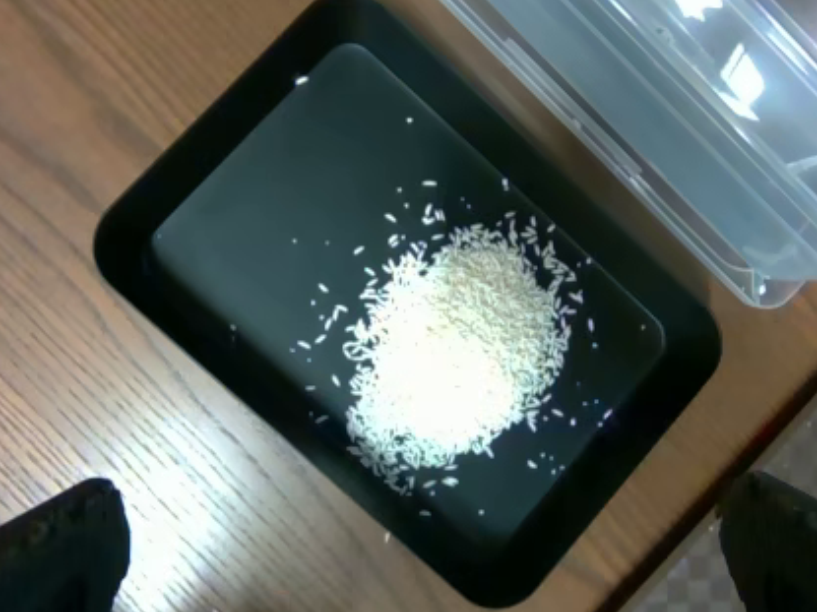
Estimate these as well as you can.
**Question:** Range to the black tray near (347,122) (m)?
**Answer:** 0.348 m.

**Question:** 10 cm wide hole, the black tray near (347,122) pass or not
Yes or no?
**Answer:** No.

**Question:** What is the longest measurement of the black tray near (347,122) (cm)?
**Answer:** 29.5 cm.

